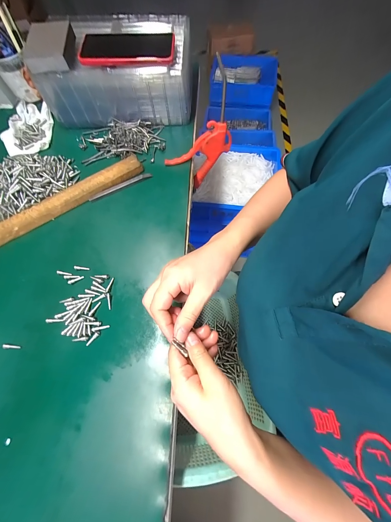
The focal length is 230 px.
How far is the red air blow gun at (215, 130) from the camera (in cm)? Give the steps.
Opposite edges: (219, 53), (165, 165)
Actual size ~ 22.0 cm
Size in the image = sqrt((219 - 165)**2 + (165 - 53)**2) = 124 px
Distance = focal length * actual size / size in the image = 230 * 22.0 / 124 = 40.8 cm
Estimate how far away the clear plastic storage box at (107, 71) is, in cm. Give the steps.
Opposite edges: (26, 66), (191, 67)
Actual size ~ 33.2 cm
Size in the image = sqrt((191 - 26)**2 + (67 - 66)**2) = 165 px
Distance = focal length * actual size / size in the image = 230 * 33.2 / 165 = 46.3 cm
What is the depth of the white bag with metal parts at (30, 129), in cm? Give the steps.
Opposite edges: (22, 101), (22, 155)
Actual size ~ 11.4 cm
Size in the image = 155 - 101 = 54 px
Distance = focal length * actual size / size in the image = 230 * 11.4 / 54 = 48.6 cm
